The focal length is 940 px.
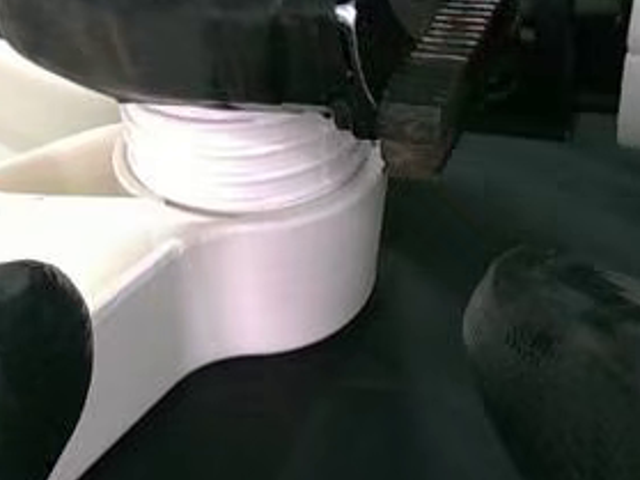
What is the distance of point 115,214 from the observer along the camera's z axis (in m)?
0.174

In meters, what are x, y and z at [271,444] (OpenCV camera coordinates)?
(-0.010, 0.040, 0.185)

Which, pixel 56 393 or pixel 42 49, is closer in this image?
pixel 56 393

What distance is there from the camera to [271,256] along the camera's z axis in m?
0.182

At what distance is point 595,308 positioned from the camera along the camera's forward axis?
0.272 ft

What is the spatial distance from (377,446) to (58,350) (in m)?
0.107

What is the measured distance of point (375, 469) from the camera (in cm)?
18.1

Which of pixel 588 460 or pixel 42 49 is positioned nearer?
pixel 588 460

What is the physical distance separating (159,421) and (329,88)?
0.293 feet

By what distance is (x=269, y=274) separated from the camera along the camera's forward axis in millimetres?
184

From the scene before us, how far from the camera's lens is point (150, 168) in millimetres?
173

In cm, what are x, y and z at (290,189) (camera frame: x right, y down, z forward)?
(-0.6, -0.9, 17.5)

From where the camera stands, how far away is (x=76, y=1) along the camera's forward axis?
13.9cm

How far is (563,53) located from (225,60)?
0.046 m

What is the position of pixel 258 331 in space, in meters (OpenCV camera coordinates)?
(-0.013, 0.019, 0.195)

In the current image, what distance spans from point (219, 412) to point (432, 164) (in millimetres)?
93

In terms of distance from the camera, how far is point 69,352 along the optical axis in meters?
0.093

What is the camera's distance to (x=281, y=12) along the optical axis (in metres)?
0.123

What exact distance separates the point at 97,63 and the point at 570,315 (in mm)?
88

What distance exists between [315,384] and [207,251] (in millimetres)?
39
